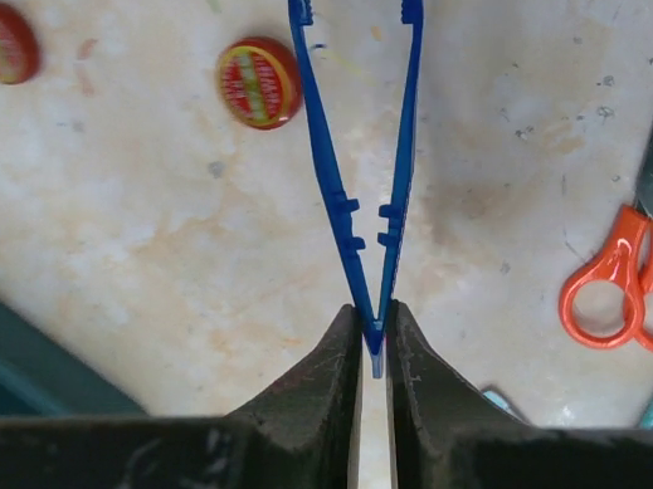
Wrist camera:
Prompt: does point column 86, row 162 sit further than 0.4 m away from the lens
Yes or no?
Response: no

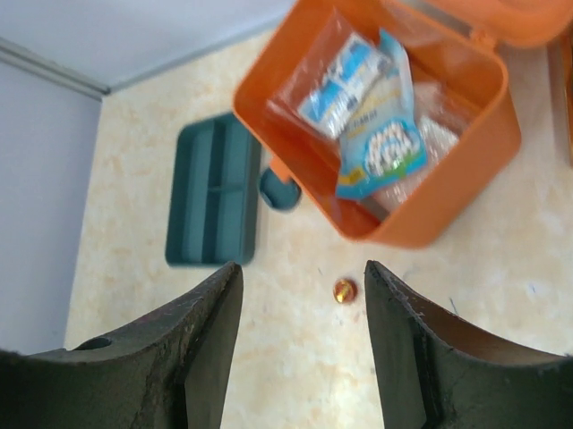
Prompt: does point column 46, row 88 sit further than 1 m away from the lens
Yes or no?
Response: no

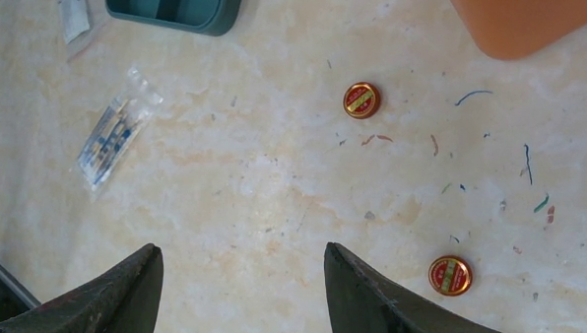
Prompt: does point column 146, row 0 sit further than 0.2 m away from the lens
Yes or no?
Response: yes

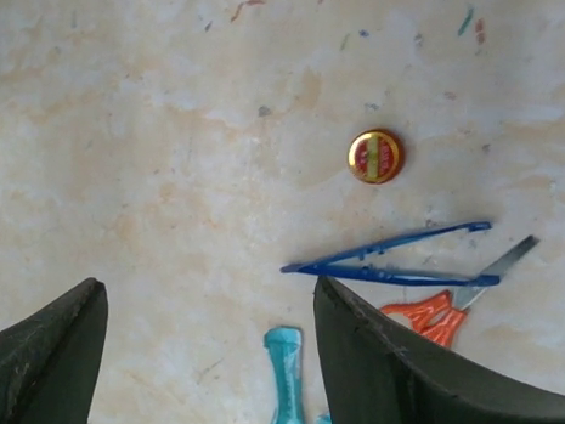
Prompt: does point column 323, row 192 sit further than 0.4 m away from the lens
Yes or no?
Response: no

